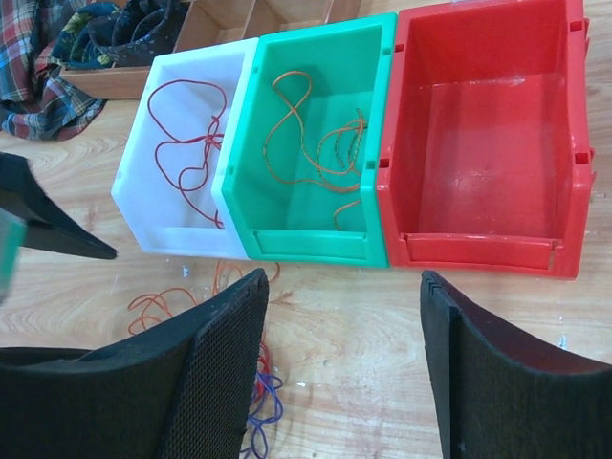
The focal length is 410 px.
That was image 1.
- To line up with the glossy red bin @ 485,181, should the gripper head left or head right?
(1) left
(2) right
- 2
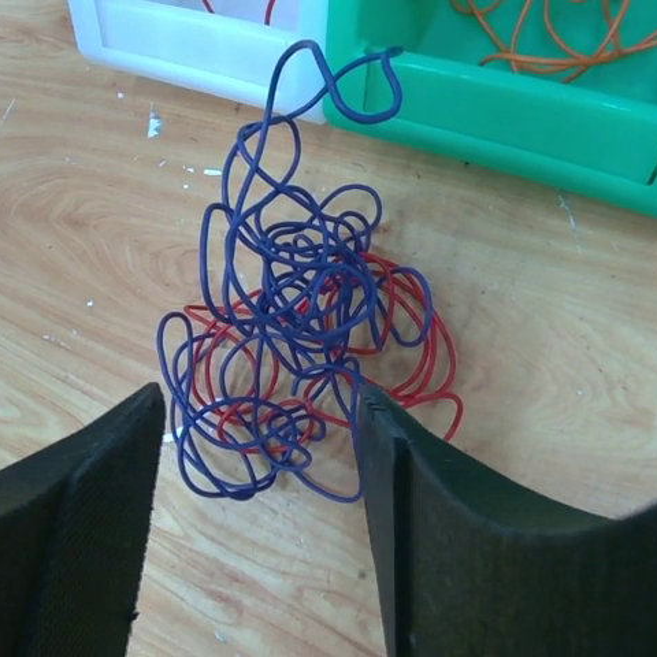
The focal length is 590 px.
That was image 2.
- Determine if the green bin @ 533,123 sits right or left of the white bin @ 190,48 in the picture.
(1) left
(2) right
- 2
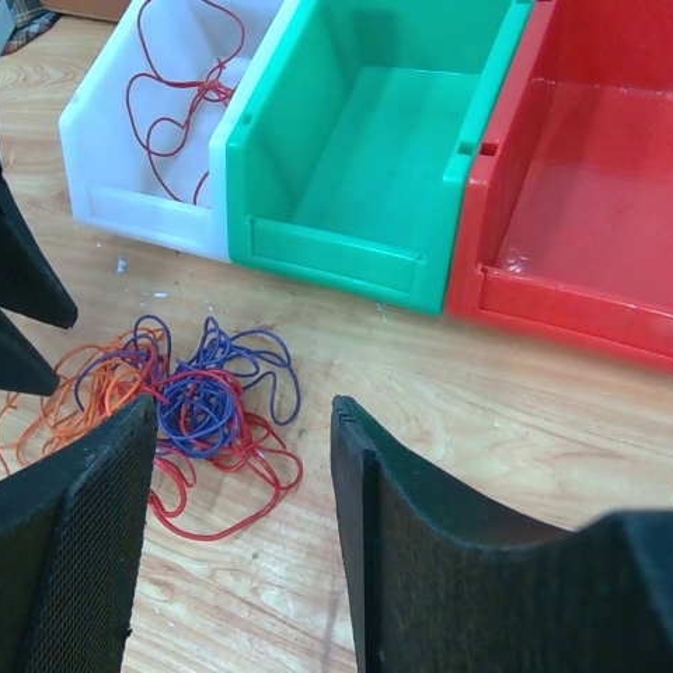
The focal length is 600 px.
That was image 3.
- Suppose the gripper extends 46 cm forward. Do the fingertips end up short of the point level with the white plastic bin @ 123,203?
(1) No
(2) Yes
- 1
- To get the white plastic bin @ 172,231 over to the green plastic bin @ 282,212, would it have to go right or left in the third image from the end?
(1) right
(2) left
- 1
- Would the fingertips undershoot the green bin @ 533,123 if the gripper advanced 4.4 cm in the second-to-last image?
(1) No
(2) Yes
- 2
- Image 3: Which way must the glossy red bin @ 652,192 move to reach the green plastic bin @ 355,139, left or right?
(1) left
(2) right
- 1
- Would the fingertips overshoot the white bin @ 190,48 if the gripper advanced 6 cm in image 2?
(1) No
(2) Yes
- 1
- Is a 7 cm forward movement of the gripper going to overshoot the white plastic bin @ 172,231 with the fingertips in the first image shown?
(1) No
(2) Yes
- 1
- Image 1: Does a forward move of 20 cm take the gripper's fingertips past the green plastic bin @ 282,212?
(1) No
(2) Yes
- 2
